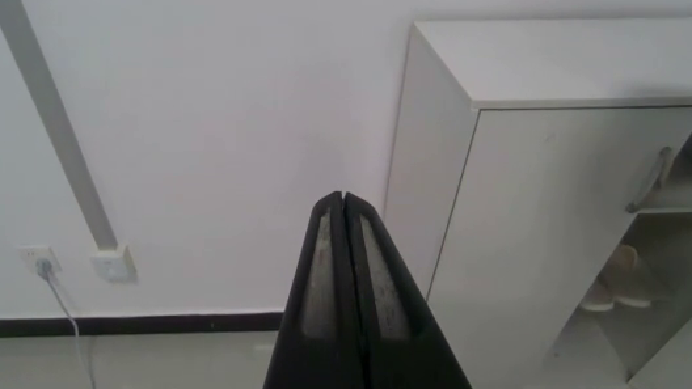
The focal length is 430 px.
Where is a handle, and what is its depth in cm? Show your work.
Position in the image: (659, 169)
Edge pixels: (634, 213), (671, 151)
Size in pixels = sqrt((671 - 634)**2 + (213 - 151)**2) = 72 px
True size ~ 7.7 cm
Depth = focal length * true size / size in pixels = 430 * 7.7 / 72 = 46.0 cm
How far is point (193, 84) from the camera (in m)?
0.63
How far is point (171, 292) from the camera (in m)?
0.93
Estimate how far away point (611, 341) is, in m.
0.86
